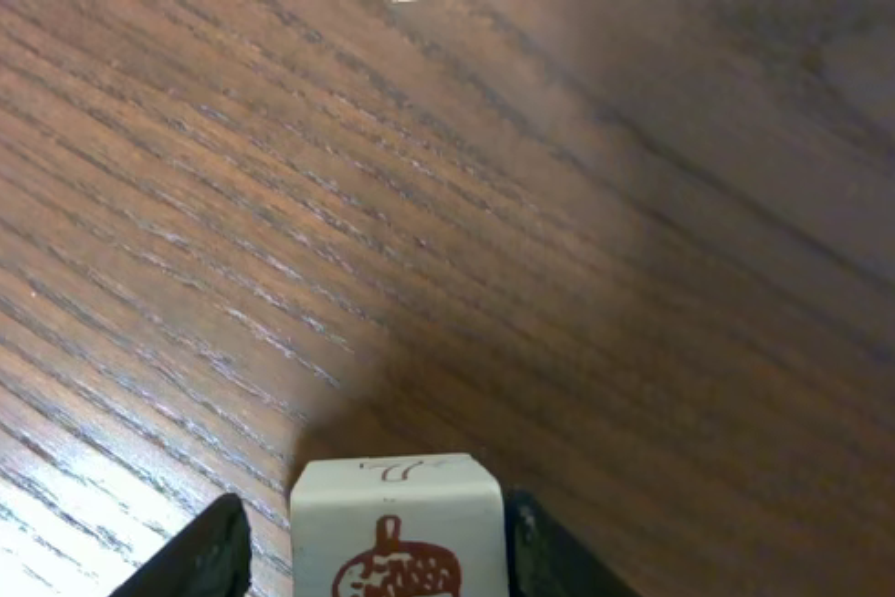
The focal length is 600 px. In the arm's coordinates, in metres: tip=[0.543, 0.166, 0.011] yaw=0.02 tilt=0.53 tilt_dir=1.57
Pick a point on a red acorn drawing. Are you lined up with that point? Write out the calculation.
Red acorn drawing: at (397, 546)
Spot straight below the gripper: (361, 543)
Gap right in the image ≈ 0.005 m
Gap up in the image ≈ 0.001 m
Image right, in the arm's axes = (cos(yaw), sin(yaw)) = (cos(0.02), sin(0.02)) = (1.000, 0.020)
Image up, in the arm's axes = (-sin(yaw), cos(yaw)) = (-0.020, 1.000)
Move = gap right × image right + gap up × image up = 0.005 × (1.000, 0.020) + 0.001 × (-0.020, 1.000) = (0.005, 0.001) m
New position = tip + move = (0.543, 0.166) + (0.005, 0.001) = (0.548, 0.167) m
Distance to move = √(0.005² + 0.001²) = 0.005 m
Lined up (within 0.02 m)? 0.005 < 0.02, so yes
